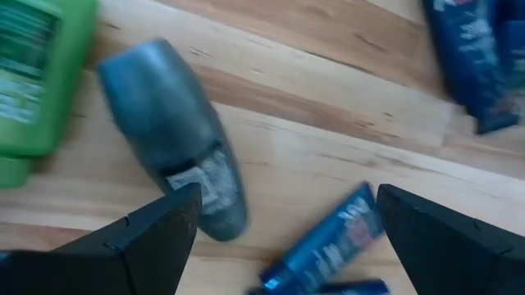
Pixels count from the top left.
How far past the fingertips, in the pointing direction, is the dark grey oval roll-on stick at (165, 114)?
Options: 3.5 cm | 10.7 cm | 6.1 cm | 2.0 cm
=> 2.0 cm
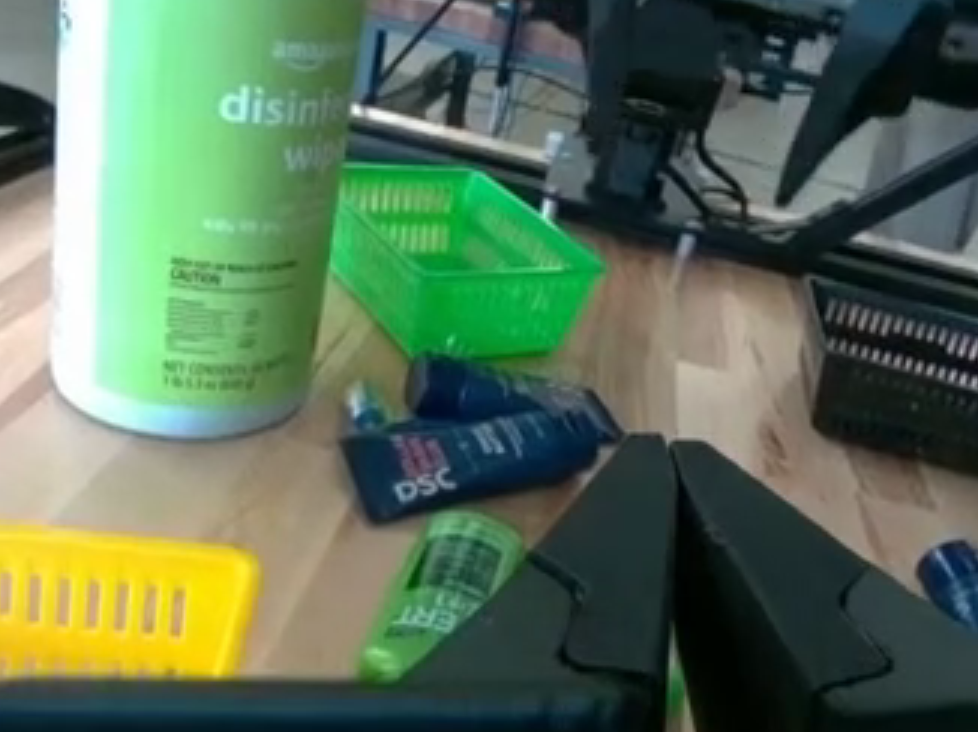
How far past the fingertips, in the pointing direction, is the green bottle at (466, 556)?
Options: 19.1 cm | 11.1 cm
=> 19.1 cm
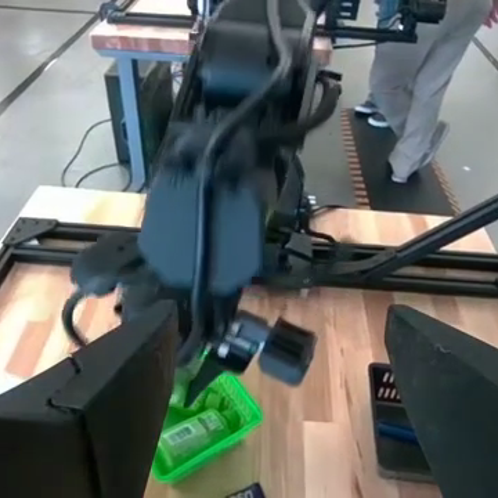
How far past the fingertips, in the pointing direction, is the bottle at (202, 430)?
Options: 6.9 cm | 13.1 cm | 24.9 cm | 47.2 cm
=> 24.9 cm
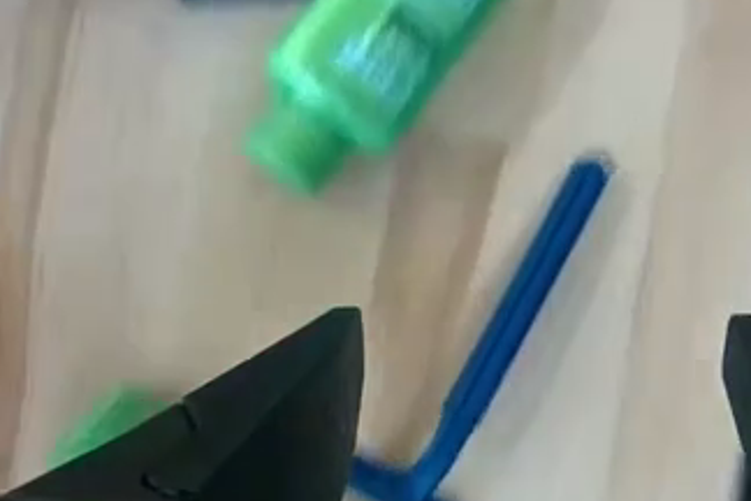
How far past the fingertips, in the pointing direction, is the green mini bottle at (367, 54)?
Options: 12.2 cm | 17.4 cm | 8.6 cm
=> 8.6 cm
